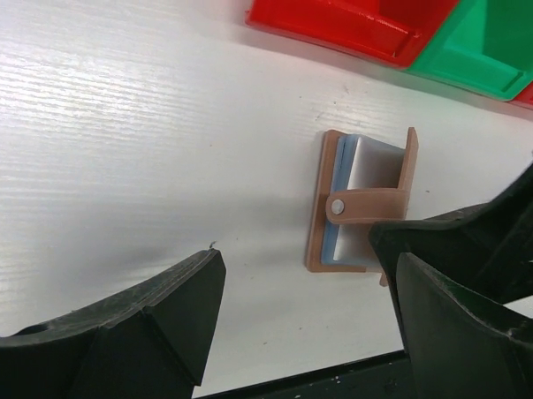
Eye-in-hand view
Query: Looking at a transparency of this image from the side where it reads correctly, is the red bin @ (379, 30) to the left or right?
A) right
B) left
Result: A
Query: Where would you grab the red bin @ (379, 30), its left or right side, to pull it out toward the nearest side edge of the image?
A) left
B) right
Result: B
Query: After a horizontal flip of this frame, like a selfie preview, where would the green bin @ (501, 39) appear: right or left?
A) right
B) left
Result: B
